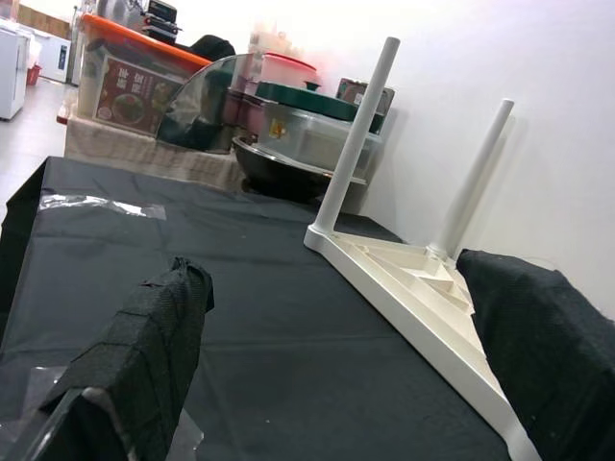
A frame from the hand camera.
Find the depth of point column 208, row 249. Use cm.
Around 54 cm.
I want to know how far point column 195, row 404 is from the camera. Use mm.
Close to 284 mm.
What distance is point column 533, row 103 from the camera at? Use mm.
Close to 776 mm.
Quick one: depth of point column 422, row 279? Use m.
Around 0.66 m.
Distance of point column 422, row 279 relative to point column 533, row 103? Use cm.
Best guess: 44 cm.
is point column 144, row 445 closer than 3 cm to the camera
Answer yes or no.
No.
